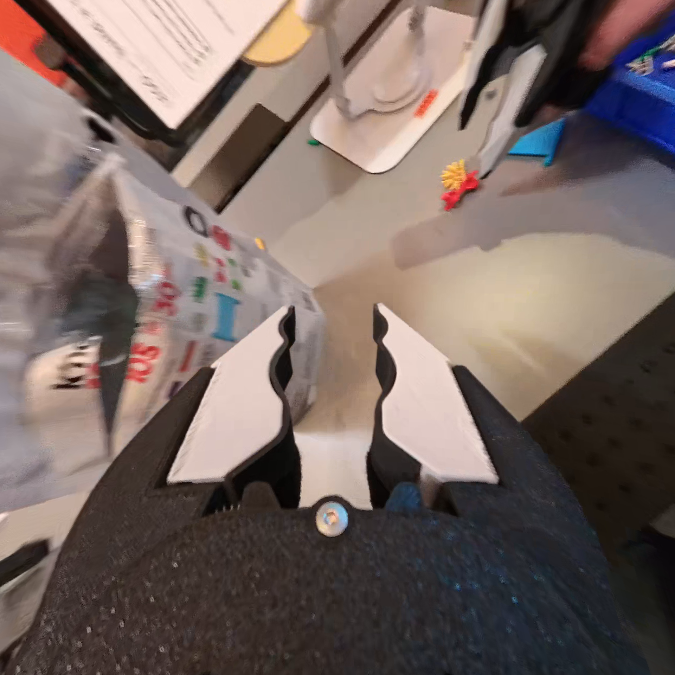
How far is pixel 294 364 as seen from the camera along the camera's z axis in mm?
294

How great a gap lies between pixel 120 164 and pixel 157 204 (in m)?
0.024

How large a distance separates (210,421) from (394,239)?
12.70 inches

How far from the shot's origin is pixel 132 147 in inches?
6.44

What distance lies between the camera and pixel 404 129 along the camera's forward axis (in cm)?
36.6

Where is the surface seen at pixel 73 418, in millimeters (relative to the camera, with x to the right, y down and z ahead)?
(-135, 41, 145)

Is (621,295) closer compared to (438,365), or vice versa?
(438,365)

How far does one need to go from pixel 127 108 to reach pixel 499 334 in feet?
4.791

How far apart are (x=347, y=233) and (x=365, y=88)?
217 millimetres

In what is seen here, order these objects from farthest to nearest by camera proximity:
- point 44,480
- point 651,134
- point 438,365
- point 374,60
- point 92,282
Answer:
point 374,60 > point 651,134 > point 92,282 > point 44,480 > point 438,365

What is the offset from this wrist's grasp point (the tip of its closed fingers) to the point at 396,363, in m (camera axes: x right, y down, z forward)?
(0.020, 0.024, -0.057)

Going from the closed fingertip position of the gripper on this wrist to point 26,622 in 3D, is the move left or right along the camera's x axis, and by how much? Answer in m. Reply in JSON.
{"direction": "left", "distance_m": 0.344}

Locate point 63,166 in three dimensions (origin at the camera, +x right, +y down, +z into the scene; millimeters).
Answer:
(-135, -84, 140)

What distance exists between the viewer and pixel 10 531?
1.332ft

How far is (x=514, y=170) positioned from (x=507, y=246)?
8.9 centimetres

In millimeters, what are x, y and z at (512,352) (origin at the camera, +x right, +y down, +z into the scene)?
(171, 15, 276)

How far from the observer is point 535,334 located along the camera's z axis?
272 millimetres

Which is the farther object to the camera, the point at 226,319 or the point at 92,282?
the point at 226,319

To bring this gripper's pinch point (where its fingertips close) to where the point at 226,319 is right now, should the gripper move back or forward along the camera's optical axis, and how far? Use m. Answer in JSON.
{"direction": "forward", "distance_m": 0.056}

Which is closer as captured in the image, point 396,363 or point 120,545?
point 120,545

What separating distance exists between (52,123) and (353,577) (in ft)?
0.707

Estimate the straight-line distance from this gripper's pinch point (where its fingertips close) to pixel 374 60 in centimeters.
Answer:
45.7

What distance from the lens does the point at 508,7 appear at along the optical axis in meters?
0.196

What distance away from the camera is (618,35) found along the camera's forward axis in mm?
172

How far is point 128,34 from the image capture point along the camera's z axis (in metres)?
0.224

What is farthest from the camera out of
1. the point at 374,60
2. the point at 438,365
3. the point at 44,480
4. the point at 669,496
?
the point at 374,60

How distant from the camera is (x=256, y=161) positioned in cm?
46.4
